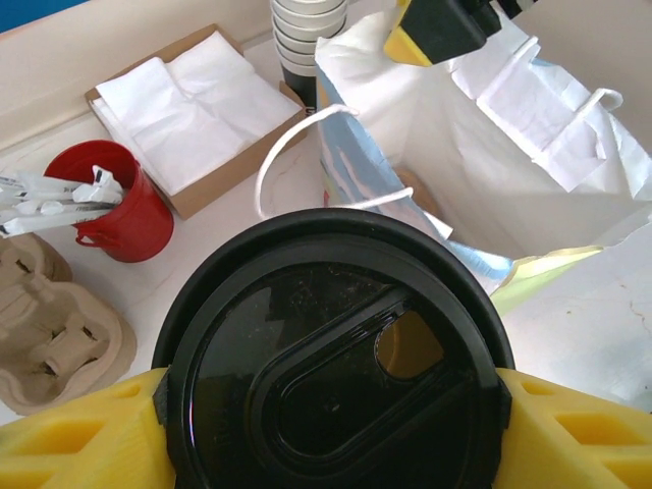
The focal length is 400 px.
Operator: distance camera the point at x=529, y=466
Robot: 7.0 cm
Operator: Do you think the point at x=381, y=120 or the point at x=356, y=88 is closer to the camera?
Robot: the point at x=356, y=88
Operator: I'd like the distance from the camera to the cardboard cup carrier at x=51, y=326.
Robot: 38.8 cm
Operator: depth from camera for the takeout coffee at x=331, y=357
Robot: 8.8 cm
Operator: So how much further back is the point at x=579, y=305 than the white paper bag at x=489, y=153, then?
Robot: 12.4 cm
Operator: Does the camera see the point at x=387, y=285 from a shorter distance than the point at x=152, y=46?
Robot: yes
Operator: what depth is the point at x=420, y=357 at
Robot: 9.0 cm
